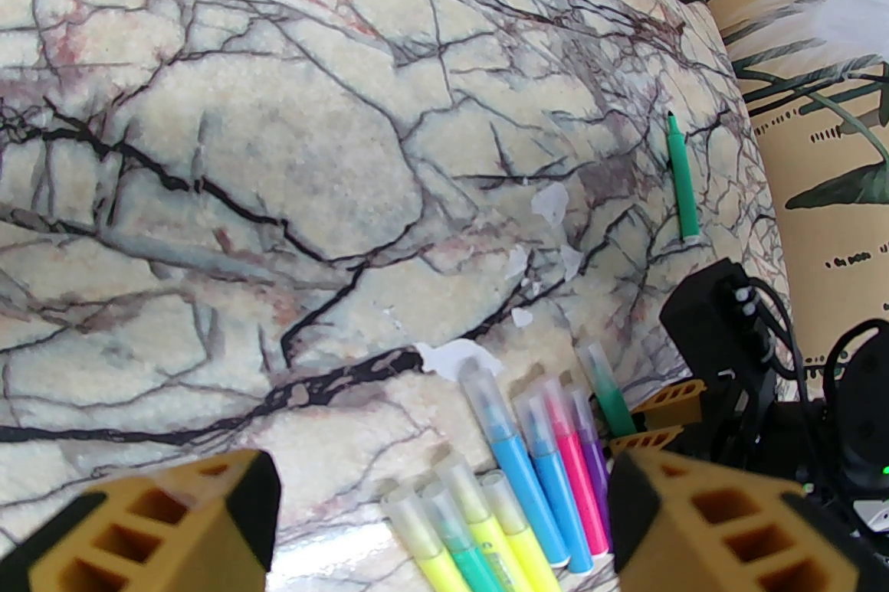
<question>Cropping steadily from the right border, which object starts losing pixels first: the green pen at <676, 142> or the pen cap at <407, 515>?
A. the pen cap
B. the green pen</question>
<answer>B</answer>
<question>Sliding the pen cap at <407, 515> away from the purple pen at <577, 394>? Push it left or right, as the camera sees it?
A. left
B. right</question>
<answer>A</answer>
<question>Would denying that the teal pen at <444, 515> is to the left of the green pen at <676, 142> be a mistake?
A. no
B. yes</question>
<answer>B</answer>
